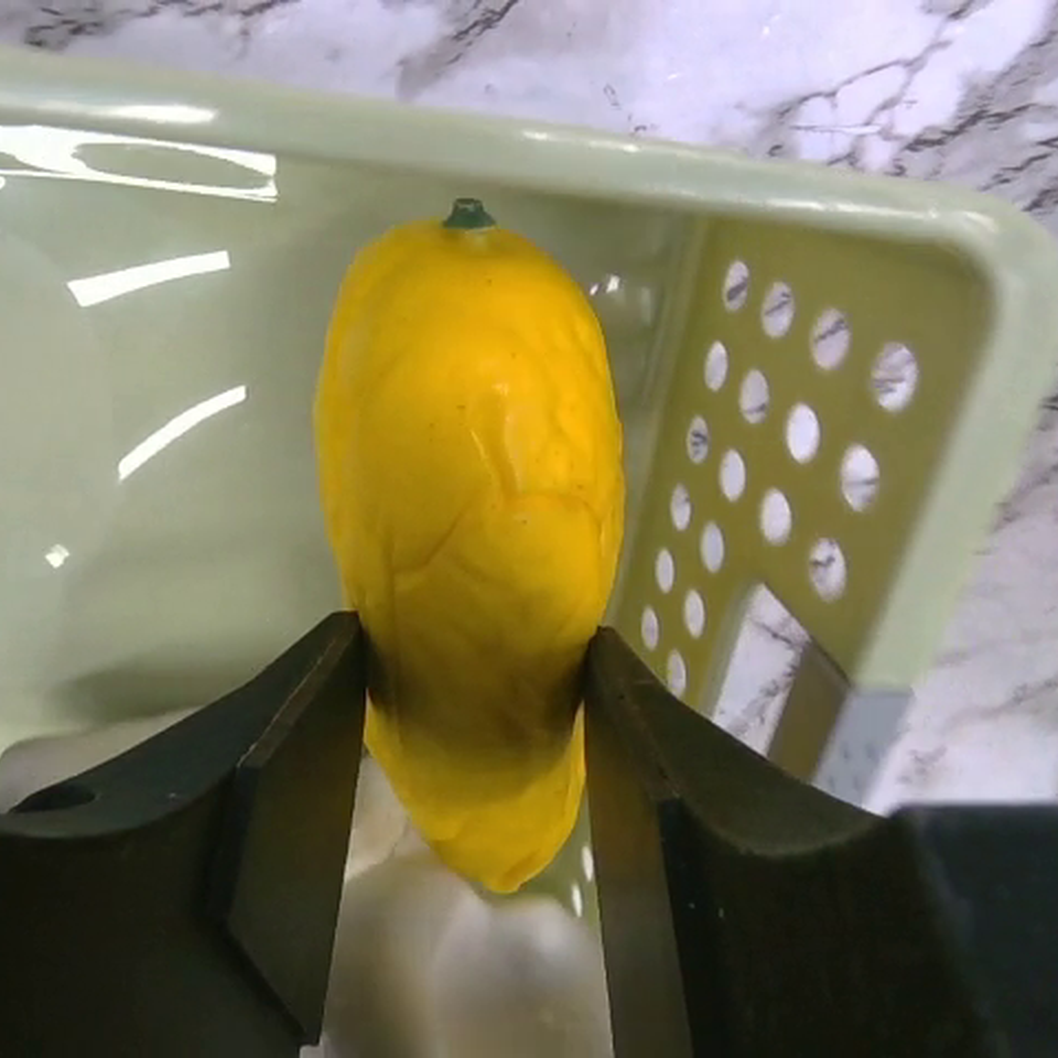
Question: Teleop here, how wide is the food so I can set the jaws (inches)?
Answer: 1.7 inches

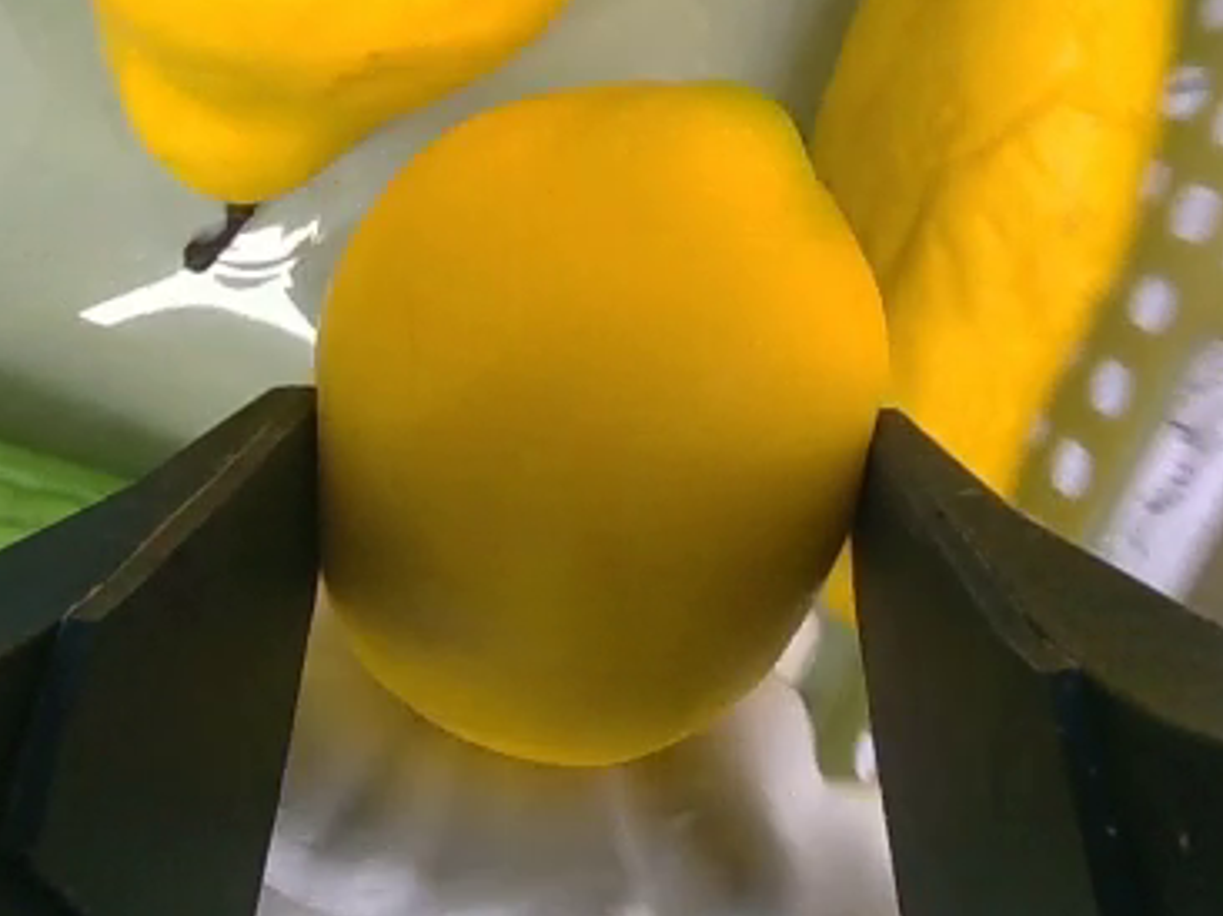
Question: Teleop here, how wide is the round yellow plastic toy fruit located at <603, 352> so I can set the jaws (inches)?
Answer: 2.2 inches

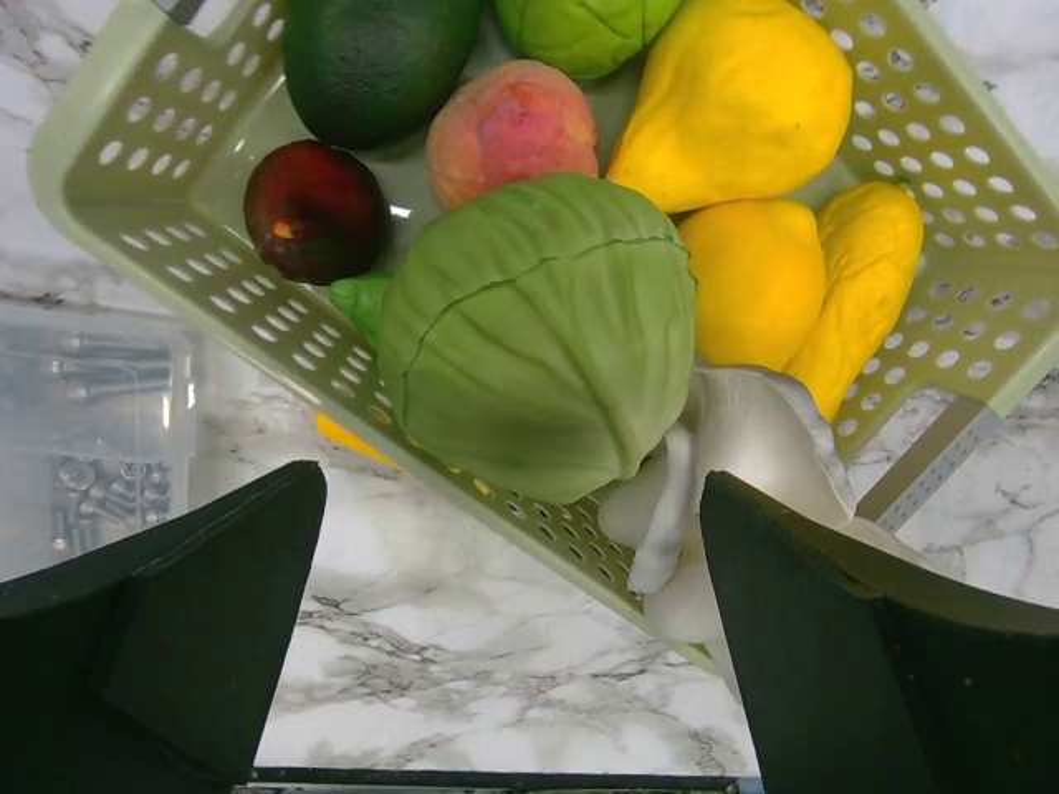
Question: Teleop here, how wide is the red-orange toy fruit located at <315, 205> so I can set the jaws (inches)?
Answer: 1.9 inches

